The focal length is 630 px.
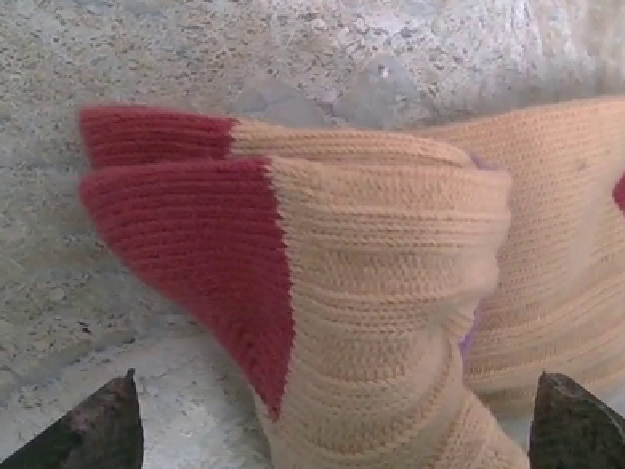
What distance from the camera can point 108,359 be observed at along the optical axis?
0.123m

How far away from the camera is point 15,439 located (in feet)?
0.383

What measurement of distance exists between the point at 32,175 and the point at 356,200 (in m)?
0.061

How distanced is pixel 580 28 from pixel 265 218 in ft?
0.424

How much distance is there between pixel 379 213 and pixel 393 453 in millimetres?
41

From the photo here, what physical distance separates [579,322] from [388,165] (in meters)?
0.094

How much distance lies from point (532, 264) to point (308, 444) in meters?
0.071

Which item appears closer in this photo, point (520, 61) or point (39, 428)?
point (39, 428)

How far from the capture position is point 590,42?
17.8 cm

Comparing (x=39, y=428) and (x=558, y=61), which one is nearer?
(x=39, y=428)

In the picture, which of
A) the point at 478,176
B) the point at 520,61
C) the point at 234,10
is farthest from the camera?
the point at 520,61

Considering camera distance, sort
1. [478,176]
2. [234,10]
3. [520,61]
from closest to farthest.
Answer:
[478,176]
[234,10]
[520,61]

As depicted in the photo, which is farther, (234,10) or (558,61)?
(558,61)

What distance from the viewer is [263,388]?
0.111 metres

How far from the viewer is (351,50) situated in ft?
0.464

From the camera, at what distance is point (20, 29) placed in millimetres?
110

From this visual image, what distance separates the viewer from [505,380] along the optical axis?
0.503 feet

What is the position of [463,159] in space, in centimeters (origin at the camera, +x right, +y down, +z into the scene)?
(2.5, -1.2, 10.2)

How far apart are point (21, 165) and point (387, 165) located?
0.066 metres

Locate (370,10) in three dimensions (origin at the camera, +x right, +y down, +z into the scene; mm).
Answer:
(14, -52, 143)

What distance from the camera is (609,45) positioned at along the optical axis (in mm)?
182

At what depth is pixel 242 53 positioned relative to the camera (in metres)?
0.130

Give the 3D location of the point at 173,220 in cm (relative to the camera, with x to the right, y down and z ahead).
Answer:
(-2.2, -0.2, 10.1)
